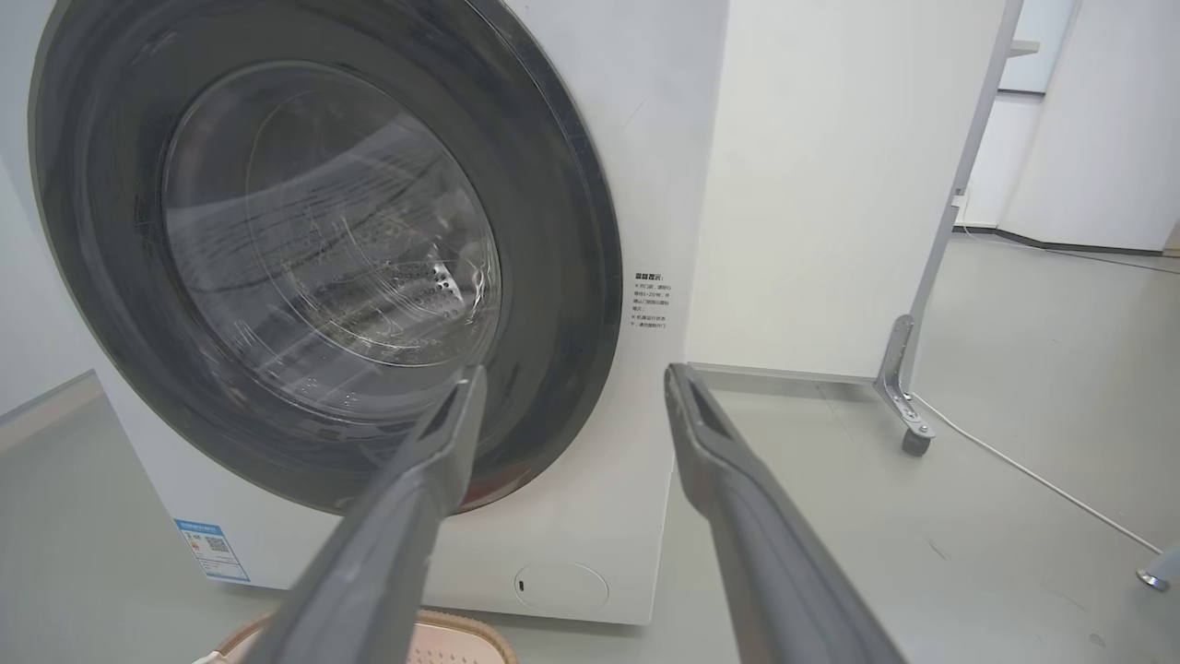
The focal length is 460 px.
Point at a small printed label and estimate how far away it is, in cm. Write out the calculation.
Pixel: (649, 289)
Endpoints: (647, 328), (652, 273)
Size in the image = √((652 − 647)² + (328 − 273)²) = 55 px
Actual size ≈ 4.6 cm
Depth = focal length × actual size ÷ size in the image = 460 × 4.6 ÷ 55 = 38.5 cm
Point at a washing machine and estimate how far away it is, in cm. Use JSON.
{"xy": [362, 192], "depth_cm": 38.4}
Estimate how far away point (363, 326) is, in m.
0.45
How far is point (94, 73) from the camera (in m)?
0.30
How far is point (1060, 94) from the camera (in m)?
2.49
